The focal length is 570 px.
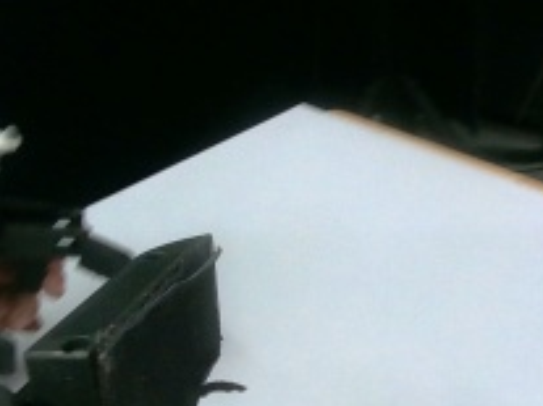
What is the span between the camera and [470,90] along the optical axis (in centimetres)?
155.6

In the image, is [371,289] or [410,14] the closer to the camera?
[371,289]

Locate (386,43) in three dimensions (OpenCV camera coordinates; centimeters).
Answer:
(32.8, -44.9, 160.2)

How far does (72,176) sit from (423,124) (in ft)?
3.250

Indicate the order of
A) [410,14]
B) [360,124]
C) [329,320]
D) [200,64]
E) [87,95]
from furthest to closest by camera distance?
[410,14], [200,64], [87,95], [360,124], [329,320]

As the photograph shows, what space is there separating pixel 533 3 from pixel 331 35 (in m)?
0.552

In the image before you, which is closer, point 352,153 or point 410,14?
point 352,153

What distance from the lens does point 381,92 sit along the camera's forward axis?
5.535ft

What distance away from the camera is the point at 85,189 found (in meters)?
1.293

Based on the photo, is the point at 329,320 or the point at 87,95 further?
the point at 87,95

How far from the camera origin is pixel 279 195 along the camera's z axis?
0.596 metres

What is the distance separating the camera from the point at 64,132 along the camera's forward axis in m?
1.231

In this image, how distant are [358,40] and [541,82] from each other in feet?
1.783

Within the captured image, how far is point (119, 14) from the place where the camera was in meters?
1.229

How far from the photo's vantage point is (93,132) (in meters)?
1.268

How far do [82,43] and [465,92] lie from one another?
0.974 metres

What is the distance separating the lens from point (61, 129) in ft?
4.014

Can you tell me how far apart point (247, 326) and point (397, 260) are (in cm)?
13.3

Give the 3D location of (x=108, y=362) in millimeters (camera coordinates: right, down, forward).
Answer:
(-17, 18, 66)

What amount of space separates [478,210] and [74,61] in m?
0.937

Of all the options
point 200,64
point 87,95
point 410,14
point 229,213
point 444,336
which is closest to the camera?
point 444,336

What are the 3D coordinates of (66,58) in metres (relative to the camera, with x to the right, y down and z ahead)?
(-0.375, -0.270, 1.192)

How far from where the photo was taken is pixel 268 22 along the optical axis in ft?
4.875
